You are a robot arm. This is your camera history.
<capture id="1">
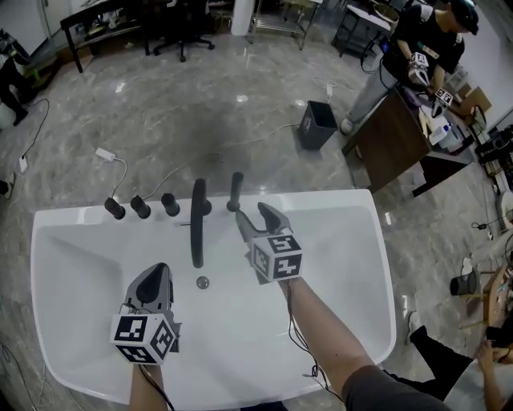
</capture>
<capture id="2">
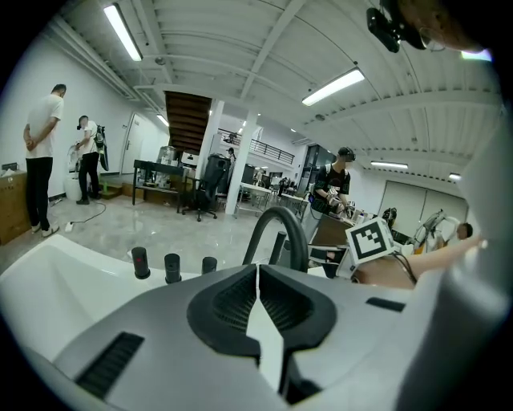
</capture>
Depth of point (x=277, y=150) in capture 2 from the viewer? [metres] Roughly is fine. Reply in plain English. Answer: Roughly 5.5 metres from the viewpoint.
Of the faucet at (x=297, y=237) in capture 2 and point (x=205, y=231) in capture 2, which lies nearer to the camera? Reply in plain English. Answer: The faucet at (x=297, y=237) in capture 2 is nearer.
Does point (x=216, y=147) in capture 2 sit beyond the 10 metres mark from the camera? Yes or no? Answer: no
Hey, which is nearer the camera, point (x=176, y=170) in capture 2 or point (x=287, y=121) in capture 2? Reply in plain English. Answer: I'd say point (x=176, y=170) in capture 2.
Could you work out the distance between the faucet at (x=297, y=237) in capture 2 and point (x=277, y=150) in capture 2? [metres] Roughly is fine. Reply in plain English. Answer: About 6.1 metres.
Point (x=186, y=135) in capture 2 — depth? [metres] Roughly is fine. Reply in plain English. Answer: The depth is 3.4 metres.
